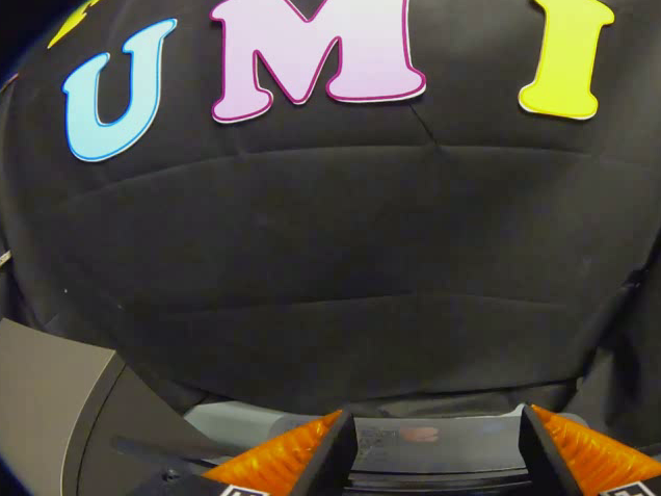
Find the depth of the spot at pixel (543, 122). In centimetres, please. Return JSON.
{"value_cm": 38.1}
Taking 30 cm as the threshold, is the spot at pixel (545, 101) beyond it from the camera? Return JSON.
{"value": true}
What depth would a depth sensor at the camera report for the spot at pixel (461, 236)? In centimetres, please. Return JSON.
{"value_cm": 51.2}
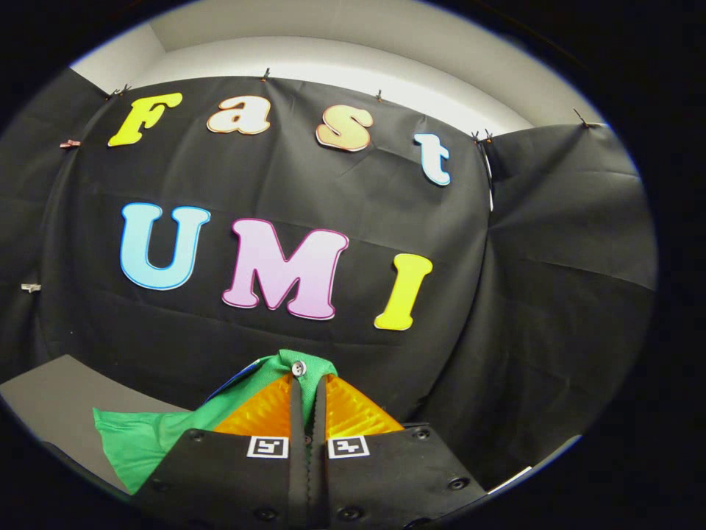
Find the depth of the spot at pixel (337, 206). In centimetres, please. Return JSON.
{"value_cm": 73.8}
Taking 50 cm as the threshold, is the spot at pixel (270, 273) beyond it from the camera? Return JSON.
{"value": true}
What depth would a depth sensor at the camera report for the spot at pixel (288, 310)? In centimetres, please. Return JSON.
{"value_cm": 72.1}
